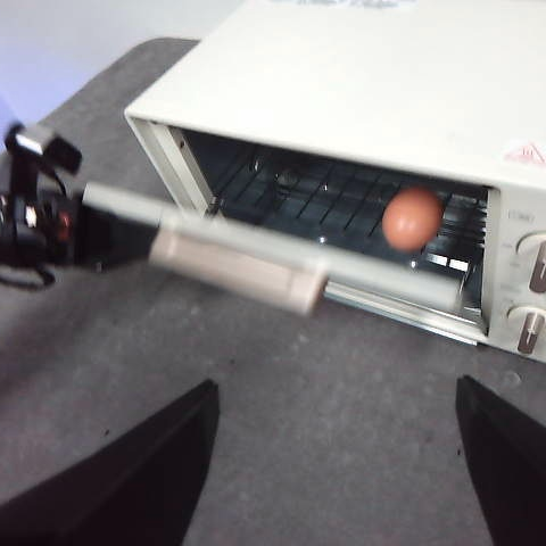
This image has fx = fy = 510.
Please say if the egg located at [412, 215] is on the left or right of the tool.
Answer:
right
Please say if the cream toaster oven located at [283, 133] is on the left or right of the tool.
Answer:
left
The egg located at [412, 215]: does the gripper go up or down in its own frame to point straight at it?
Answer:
down
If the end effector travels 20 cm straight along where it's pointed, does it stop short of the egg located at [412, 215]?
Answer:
yes
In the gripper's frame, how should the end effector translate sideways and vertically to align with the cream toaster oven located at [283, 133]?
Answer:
left: 35 mm, up: 34 mm
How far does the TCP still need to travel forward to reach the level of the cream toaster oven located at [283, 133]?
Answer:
around 246 mm
